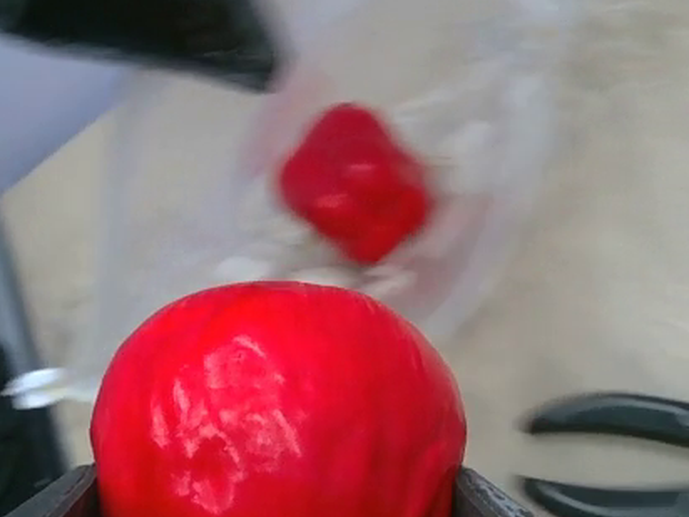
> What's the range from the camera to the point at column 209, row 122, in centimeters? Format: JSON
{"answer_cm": 54.2}
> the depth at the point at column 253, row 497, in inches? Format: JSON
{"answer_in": 4.4}
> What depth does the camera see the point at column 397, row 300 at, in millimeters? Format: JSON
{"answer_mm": 391}
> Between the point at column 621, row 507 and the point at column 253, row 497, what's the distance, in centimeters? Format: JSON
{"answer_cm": 21.6}
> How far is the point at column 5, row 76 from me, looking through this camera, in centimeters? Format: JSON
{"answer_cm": 58.1}
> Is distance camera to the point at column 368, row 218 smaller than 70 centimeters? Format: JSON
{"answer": true}
